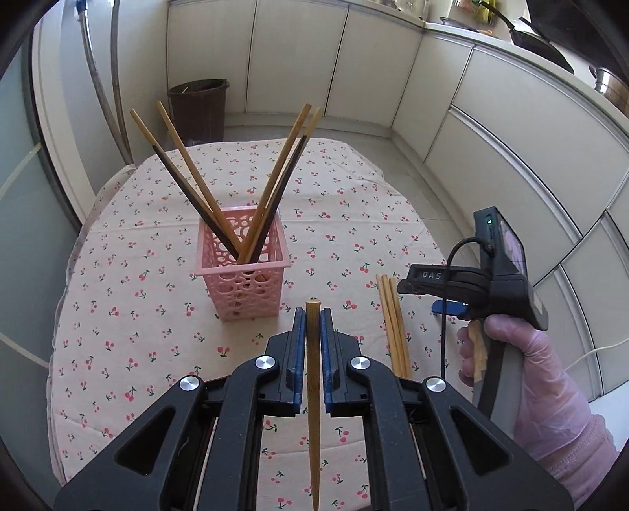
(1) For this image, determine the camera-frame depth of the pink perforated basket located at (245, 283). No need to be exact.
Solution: ~0.21 metres
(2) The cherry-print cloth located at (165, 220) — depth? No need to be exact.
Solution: ~0.33 metres
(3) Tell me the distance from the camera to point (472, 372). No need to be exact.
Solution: ~0.16 metres
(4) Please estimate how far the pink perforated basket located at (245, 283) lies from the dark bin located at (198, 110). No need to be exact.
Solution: ~0.86 metres
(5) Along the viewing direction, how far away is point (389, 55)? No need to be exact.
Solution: ~0.85 metres
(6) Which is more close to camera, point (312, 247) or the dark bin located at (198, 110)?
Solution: Point (312, 247)
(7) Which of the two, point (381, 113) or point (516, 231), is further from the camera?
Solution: Point (381, 113)
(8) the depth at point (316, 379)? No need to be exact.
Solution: ~0.11 metres
